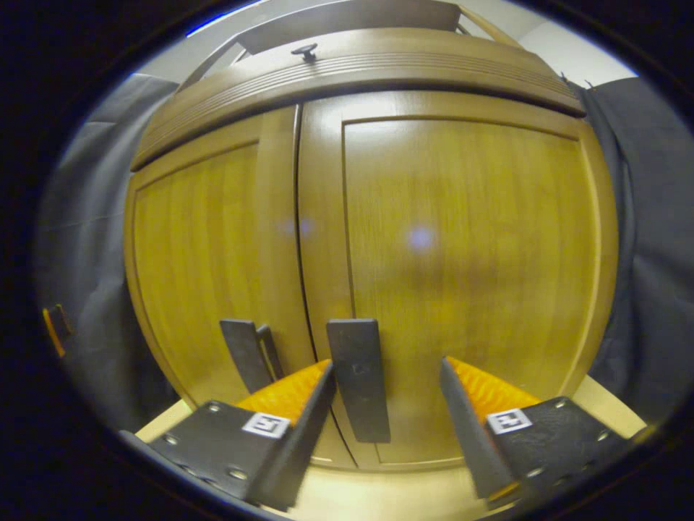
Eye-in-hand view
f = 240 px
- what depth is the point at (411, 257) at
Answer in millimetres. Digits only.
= 130
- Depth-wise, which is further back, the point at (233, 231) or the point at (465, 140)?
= point at (233, 231)
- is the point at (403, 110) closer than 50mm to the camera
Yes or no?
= No.
